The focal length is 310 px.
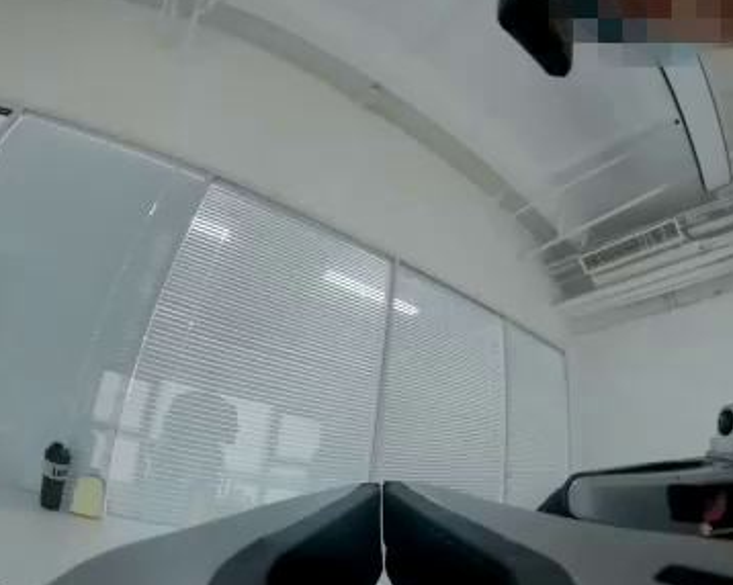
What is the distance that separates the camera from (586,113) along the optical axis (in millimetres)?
1779

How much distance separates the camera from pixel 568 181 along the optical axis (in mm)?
2262

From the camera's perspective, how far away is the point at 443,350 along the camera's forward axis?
1.786 meters

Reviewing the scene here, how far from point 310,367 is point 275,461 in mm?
433

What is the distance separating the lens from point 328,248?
1.624m

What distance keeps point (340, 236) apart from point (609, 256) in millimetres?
2298

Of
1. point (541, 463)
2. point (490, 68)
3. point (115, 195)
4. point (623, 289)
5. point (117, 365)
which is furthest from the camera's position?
point (623, 289)

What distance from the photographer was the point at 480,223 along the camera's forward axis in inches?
98.54

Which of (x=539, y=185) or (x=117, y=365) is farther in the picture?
(x=539, y=185)

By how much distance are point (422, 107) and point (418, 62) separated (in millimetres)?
324

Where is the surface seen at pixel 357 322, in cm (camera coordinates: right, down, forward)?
(-4.7, 14.8, 155.0)

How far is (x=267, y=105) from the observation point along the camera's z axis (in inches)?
67.44

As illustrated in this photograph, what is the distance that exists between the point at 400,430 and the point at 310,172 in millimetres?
1475

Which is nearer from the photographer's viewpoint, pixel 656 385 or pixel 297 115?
pixel 297 115

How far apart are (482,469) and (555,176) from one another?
2325 mm

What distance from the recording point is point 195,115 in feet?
4.733

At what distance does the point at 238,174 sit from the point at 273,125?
442 millimetres

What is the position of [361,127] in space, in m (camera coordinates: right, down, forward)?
(-0.043, -1.158, 2.093)

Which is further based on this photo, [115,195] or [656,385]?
[656,385]

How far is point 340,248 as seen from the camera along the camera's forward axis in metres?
1.661

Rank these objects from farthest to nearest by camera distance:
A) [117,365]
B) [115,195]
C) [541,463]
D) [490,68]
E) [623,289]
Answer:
[623,289]
[541,463]
[490,68]
[115,195]
[117,365]

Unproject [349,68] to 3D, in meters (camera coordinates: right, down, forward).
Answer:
(-0.130, -1.546, 1.947)

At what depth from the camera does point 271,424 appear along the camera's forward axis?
116.4cm
